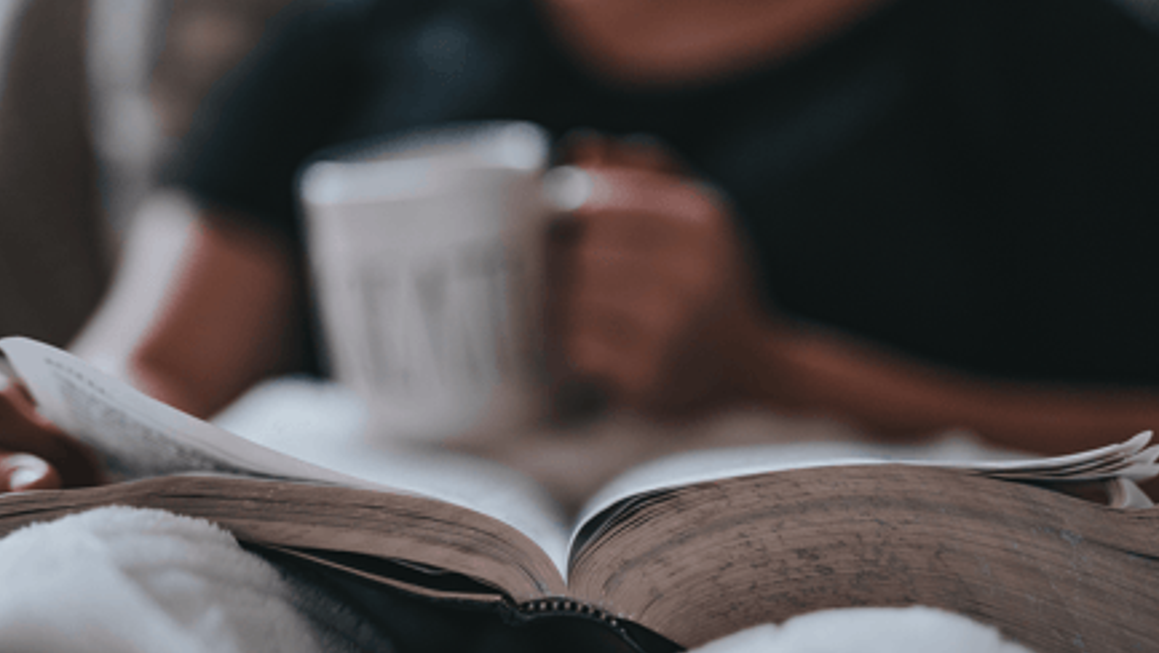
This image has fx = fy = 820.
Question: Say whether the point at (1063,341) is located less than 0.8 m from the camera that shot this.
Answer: yes

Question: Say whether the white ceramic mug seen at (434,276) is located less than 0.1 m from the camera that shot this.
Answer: no

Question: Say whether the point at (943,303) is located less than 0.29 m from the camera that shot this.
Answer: no

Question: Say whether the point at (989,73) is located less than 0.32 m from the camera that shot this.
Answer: no

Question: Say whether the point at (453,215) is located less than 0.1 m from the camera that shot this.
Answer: no

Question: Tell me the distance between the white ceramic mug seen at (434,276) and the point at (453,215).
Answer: around 0.024 m

